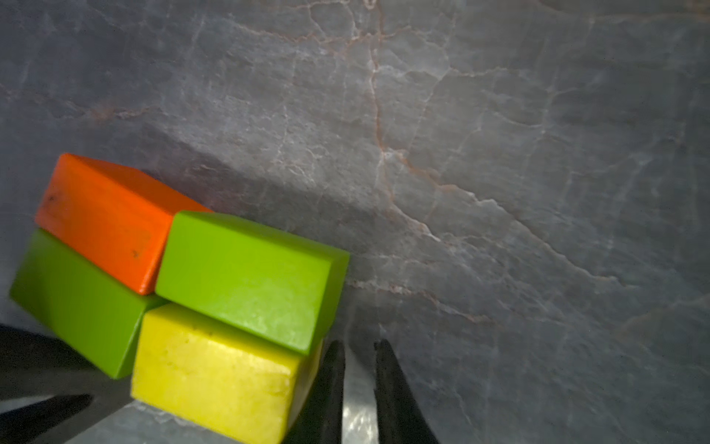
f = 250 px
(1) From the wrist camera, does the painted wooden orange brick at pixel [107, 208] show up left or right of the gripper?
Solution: My answer: left.
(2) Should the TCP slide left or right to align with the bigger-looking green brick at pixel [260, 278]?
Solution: Left!
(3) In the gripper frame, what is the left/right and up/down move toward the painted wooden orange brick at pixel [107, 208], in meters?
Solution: It's 0.092 meters to the left and 0.049 meters up in the gripper's frame.
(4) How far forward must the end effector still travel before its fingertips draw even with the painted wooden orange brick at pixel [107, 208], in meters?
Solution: About 0.020 meters along the axis.
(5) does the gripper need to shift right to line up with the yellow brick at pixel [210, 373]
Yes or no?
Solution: No.
